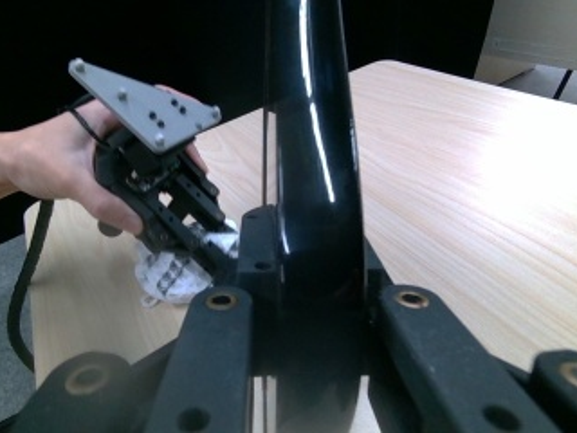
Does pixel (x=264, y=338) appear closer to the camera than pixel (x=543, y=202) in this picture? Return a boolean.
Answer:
True
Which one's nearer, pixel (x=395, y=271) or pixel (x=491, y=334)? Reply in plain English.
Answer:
Pixel (x=491, y=334), I think.
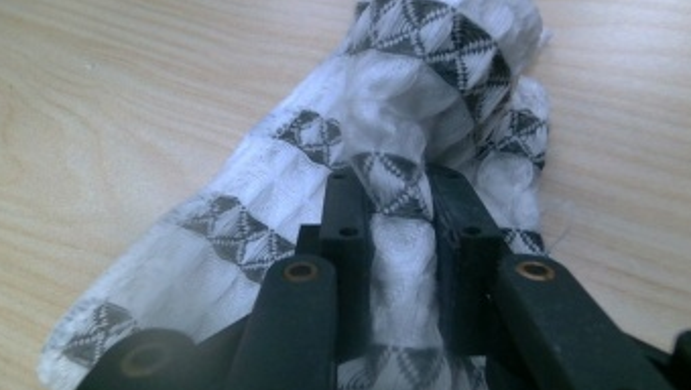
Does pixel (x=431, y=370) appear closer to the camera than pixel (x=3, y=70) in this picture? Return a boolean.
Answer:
True
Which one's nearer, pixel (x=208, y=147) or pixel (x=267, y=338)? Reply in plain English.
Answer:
Pixel (x=267, y=338), I think.
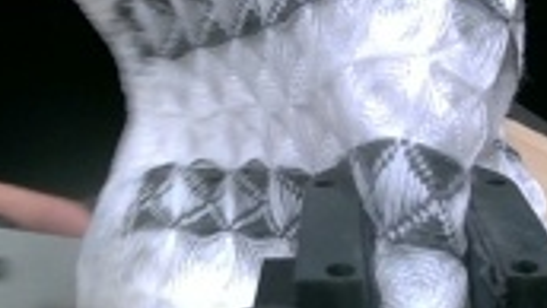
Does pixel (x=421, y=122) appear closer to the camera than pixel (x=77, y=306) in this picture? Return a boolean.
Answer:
True
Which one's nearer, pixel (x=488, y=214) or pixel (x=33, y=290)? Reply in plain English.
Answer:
Pixel (x=488, y=214), I think.
